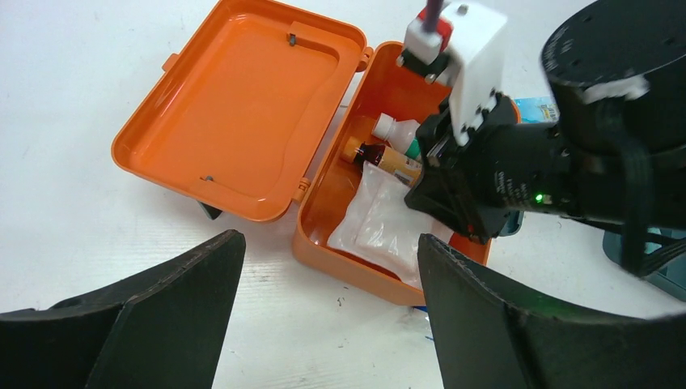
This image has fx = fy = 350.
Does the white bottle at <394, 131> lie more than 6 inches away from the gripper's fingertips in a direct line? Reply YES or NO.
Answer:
YES
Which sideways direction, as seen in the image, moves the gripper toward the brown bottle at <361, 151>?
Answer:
right
